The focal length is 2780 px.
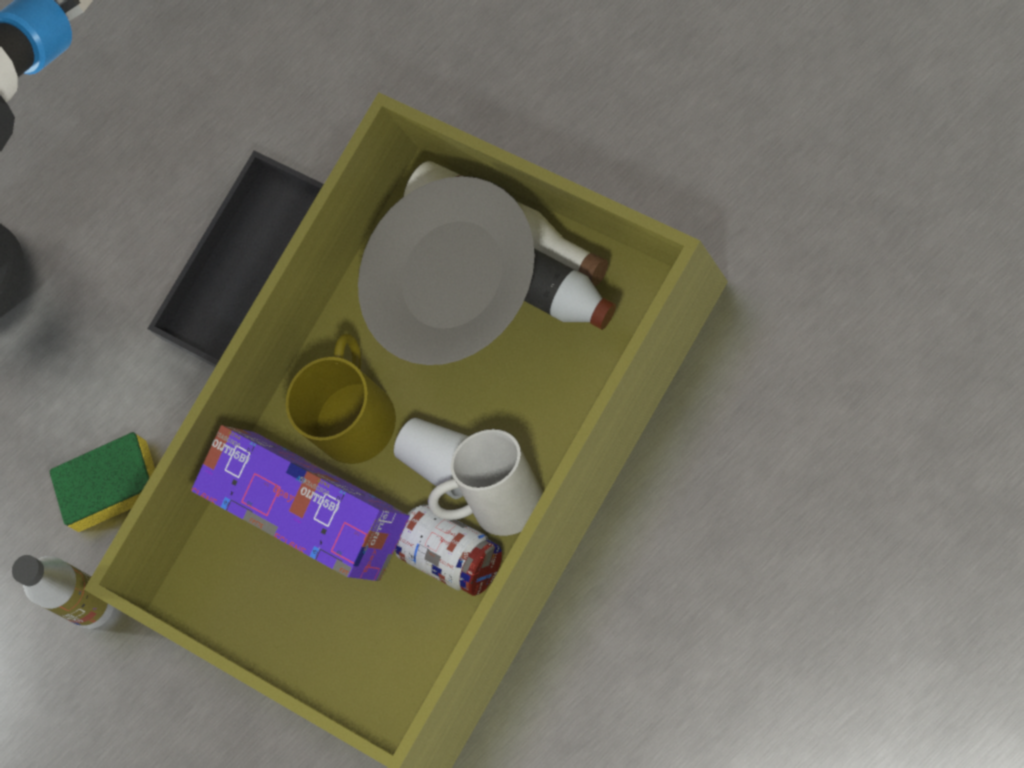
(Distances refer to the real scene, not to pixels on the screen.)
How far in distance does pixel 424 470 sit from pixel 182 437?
252 millimetres

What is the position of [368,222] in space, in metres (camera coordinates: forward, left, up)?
(2.992, 0.154, 0.174)

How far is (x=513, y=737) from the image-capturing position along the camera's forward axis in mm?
2780

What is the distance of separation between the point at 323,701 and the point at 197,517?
0.252m

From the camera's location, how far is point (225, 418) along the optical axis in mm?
2912

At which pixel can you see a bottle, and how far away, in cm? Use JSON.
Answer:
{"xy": [566, 293], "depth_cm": 281.9}

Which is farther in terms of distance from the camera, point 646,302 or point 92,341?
point 92,341

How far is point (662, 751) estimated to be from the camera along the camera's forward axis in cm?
272.9

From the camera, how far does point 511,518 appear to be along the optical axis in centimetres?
279.0

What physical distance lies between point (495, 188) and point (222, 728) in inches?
24.60

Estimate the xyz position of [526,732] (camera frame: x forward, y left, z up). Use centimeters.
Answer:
(277.7, -1.4, -34.8)

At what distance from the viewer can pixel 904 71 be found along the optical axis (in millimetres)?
2874

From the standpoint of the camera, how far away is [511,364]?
2.903 meters

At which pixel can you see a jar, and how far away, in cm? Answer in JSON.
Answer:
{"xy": [449, 551], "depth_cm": 279.1}

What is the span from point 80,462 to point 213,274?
252 mm

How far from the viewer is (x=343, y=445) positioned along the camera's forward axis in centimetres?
286.5

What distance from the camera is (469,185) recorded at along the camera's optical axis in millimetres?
2858
